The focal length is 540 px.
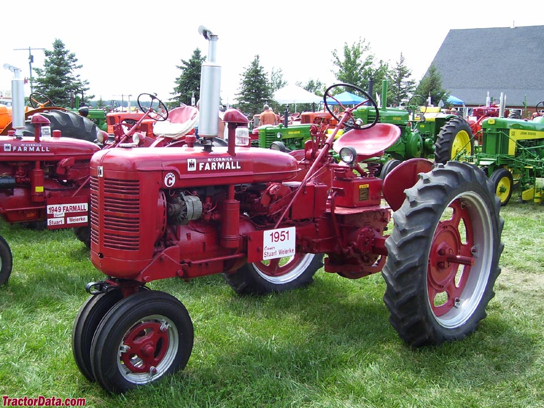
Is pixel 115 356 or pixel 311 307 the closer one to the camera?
pixel 115 356

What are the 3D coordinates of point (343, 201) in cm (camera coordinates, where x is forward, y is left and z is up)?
(429, -56, 2)

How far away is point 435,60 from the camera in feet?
177

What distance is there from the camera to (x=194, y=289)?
4.92m

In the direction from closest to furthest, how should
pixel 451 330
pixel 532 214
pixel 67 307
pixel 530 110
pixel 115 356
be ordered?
1. pixel 115 356
2. pixel 451 330
3. pixel 67 307
4. pixel 532 214
5. pixel 530 110

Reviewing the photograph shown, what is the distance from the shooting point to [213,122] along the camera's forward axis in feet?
10.3

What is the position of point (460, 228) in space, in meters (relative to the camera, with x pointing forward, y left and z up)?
(6.97, -2.42, -0.32)

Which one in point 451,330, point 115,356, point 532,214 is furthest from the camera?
point 532,214

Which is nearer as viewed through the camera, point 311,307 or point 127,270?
point 127,270

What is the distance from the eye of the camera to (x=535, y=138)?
995 cm

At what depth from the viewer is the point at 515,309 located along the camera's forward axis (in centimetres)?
441

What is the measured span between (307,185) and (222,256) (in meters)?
0.90

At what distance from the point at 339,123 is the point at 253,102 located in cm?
2847

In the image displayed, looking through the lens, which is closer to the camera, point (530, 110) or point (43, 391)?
point (43, 391)

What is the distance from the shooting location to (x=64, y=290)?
15.9 feet

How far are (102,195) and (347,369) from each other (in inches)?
71.2

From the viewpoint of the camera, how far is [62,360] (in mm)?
3436

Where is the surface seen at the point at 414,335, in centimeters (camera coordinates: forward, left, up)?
(354, -93, -86)

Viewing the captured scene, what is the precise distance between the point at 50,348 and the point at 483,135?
8.28 m

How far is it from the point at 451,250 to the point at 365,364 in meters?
1.08

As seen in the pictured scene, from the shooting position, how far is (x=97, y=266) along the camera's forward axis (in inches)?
124

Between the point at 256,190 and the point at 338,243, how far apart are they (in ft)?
2.95

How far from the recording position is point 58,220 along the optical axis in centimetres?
552
